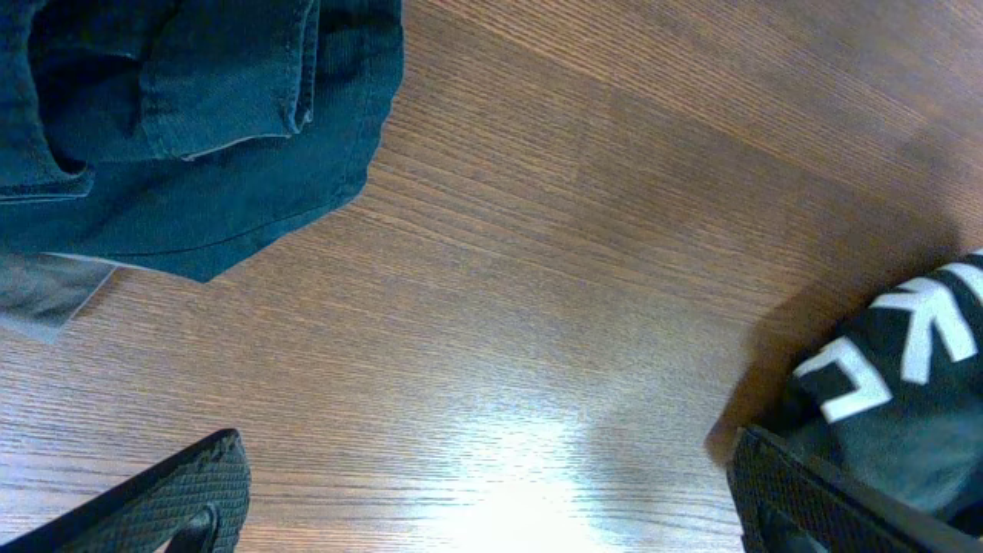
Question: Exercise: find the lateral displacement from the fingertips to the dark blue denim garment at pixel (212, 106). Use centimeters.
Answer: About 6.8 centimeters to the left.

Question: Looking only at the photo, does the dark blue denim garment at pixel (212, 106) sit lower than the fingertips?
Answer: No.

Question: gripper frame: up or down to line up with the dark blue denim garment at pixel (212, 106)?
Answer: The gripper should go up.

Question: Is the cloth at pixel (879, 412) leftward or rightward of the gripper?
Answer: Right.

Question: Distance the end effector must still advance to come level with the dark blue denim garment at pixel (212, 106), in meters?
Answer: 0.057 meters forward.

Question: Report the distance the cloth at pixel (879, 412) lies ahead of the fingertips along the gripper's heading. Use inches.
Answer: The cloth at pixel (879, 412) is 6.3 inches ahead.

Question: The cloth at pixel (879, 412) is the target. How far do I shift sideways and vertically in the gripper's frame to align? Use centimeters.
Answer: It's 23.3 centimeters to the right and 13.2 centimeters down.

